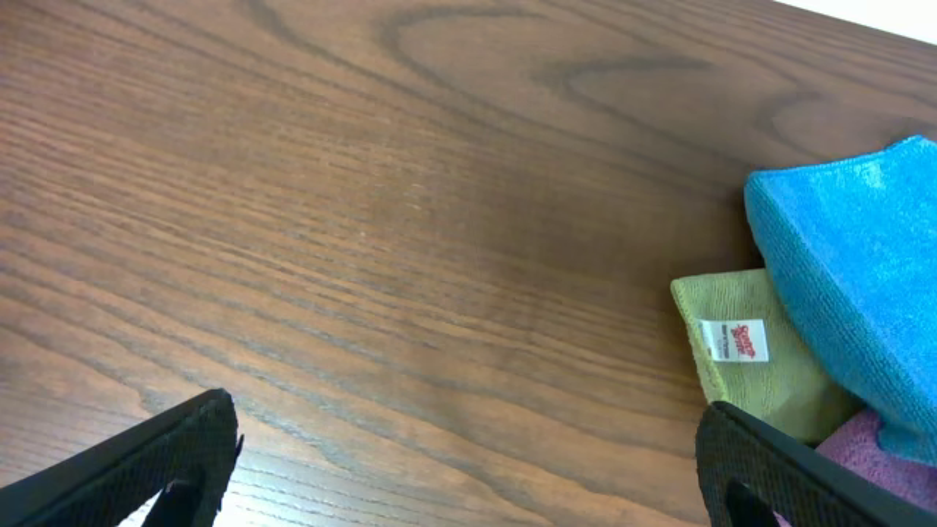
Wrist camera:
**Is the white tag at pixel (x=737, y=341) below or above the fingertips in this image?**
above

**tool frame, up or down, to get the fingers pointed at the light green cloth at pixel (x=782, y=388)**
down

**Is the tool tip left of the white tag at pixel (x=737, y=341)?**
yes

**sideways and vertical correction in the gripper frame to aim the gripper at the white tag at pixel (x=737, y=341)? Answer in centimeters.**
right by 13.8 centimeters, down by 6.6 centimeters

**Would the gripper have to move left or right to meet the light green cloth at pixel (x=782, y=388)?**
right

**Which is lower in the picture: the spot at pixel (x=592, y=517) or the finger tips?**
the spot at pixel (x=592, y=517)

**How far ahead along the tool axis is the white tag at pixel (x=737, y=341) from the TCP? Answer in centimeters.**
about 13.1 centimeters

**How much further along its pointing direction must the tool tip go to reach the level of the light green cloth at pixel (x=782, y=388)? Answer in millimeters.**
about 120 millimeters

